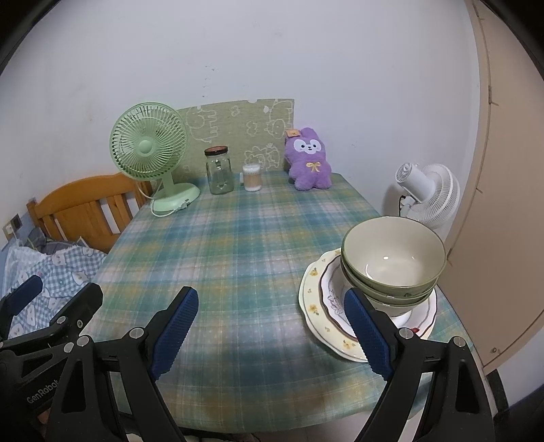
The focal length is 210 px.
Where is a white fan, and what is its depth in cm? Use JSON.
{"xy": [431, 186], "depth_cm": 60.0}
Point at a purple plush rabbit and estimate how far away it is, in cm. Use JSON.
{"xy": [305, 151], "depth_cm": 59.8}
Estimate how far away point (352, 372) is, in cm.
20.4
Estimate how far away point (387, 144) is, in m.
0.697
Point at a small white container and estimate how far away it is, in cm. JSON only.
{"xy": [250, 175], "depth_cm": 59.9}
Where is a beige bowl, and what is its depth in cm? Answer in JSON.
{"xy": [395, 255], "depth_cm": 23.4}
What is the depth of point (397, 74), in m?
0.521
